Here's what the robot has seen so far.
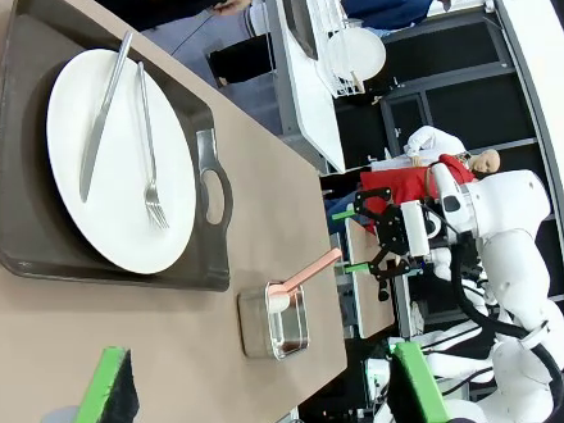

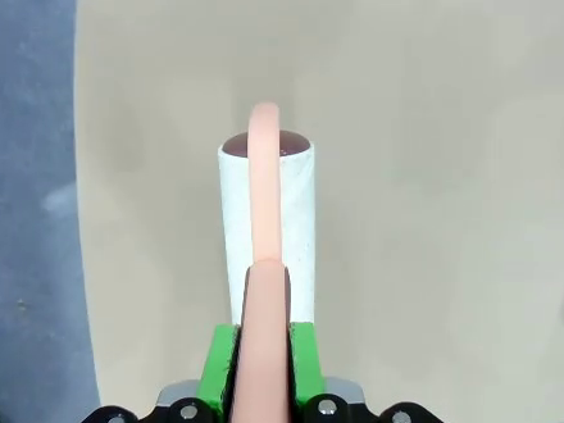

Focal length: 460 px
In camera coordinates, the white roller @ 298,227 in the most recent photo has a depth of 20 cm.
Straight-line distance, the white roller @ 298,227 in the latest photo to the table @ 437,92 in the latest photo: 22 cm.
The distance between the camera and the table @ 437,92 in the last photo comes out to 35 cm.
